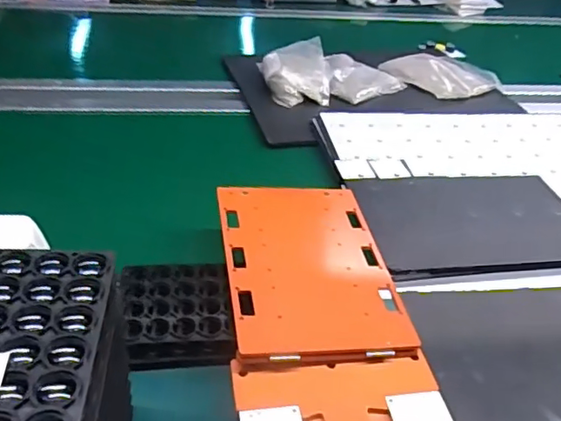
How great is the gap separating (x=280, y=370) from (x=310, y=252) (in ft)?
0.44

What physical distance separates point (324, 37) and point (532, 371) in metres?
1.10

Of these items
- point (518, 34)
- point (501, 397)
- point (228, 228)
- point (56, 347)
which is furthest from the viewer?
point (518, 34)

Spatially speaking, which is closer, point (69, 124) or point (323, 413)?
point (323, 413)

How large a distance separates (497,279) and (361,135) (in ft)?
1.03

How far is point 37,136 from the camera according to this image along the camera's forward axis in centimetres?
88.4

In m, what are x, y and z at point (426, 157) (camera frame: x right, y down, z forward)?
(0.211, -0.077, 0.802)

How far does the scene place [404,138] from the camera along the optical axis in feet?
2.75

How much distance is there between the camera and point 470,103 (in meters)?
1.00

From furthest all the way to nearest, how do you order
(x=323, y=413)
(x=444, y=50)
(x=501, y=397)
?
(x=444, y=50) > (x=501, y=397) > (x=323, y=413)

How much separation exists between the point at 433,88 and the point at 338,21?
51.5 cm

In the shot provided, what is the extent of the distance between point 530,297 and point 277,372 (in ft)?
1.01

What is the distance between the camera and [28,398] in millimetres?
274

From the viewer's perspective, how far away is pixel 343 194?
64.5cm

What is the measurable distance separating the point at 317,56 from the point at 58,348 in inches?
31.45

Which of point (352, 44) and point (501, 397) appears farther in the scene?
point (352, 44)

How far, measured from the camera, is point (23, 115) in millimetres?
869

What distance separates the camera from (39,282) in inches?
13.34

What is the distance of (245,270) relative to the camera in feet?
1.73

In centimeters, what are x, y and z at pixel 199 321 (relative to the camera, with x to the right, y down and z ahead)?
(-7.4, 10.2, 50.9)

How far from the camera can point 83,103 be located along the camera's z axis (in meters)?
0.89

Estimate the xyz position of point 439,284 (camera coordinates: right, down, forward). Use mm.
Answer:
(173, 81, 606)

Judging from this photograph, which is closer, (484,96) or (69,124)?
(69,124)
